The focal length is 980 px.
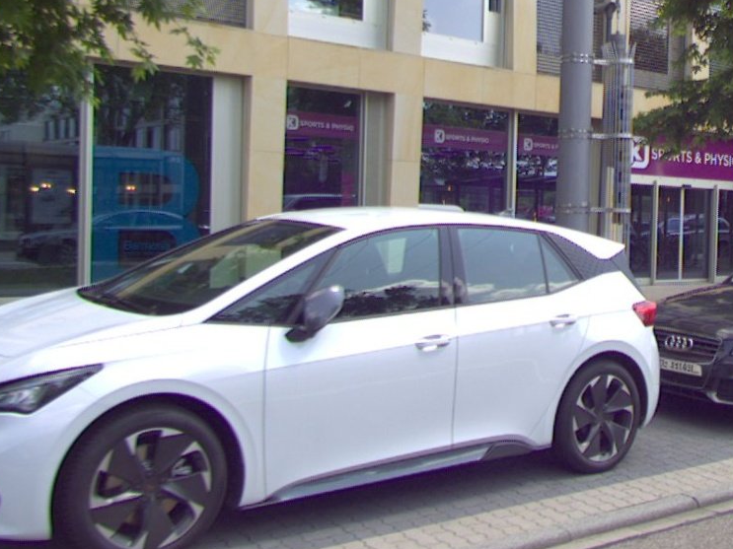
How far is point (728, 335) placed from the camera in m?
7.07

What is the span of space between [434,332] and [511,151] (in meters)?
14.5

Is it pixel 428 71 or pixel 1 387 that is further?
pixel 428 71

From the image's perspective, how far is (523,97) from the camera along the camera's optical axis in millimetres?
18945

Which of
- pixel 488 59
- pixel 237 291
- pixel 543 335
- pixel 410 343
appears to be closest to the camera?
pixel 237 291

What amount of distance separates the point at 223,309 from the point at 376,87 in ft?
42.6

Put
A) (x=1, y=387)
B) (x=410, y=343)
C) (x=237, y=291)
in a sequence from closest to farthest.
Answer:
(x=1, y=387)
(x=237, y=291)
(x=410, y=343)

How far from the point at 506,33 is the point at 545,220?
1328 cm

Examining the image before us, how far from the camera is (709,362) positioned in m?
6.88

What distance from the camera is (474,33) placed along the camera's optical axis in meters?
20.3

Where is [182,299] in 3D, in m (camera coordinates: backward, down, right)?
(-4.72, 0.11, -0.83)

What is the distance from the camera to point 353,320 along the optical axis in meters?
5.02

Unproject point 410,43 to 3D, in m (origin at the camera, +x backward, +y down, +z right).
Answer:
(-17.70, -4.02, 0.83)

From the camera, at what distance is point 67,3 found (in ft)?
28.2

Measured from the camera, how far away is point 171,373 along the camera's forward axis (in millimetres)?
4473

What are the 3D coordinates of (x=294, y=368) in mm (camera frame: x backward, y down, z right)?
(-4783, 424, -325)

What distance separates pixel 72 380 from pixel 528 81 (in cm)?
1586

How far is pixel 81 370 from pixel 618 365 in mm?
3135

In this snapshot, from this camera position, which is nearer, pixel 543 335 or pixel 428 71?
pixel 543 335

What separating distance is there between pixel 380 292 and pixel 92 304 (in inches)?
63.5

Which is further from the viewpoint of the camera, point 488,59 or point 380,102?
point 488,59

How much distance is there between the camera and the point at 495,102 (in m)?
18.6

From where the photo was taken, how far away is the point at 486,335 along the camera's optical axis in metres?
5.38
